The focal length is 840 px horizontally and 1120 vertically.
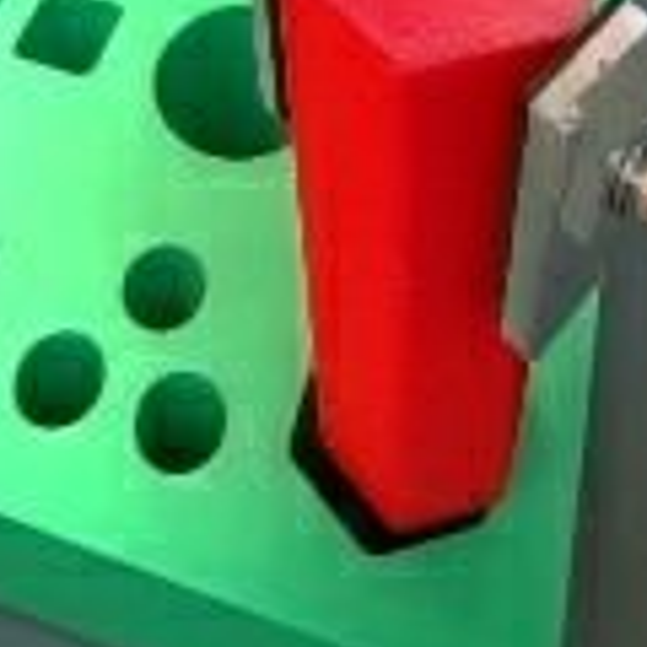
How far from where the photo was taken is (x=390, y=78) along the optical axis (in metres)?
0.113

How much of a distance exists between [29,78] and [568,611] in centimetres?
19.4

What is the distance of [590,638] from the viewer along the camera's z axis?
0.224 m

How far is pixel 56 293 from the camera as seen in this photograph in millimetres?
216

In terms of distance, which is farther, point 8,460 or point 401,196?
point 8,460

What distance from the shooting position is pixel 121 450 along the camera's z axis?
0.639 feet

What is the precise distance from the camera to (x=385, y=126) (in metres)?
0.118

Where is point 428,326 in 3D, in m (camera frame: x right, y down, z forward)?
(0.018, 0.000, 0.139)

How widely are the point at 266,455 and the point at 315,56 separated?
0.086 metres

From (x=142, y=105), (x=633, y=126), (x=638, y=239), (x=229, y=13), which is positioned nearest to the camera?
(x=633, y=126)

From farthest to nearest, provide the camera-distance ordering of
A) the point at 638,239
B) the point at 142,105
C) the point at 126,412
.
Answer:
the point at 638,239 > the point at 142,105 > the point at 126,412

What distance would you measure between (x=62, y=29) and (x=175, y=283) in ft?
0.298

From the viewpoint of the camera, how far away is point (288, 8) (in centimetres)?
12.8

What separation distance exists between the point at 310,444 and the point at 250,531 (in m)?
0.021

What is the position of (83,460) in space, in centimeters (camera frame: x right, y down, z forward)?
(-5.4, 2.4, 19.4)

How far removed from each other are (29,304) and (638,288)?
7.61 inches

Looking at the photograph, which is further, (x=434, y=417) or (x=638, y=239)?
(x=638, y=239)

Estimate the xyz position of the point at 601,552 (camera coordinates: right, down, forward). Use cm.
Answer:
(8.0, 5.0, 23.6)

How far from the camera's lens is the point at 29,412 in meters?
0.211

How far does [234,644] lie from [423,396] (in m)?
0.072

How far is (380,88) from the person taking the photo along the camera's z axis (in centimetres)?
11.6

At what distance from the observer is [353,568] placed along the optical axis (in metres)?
0.180
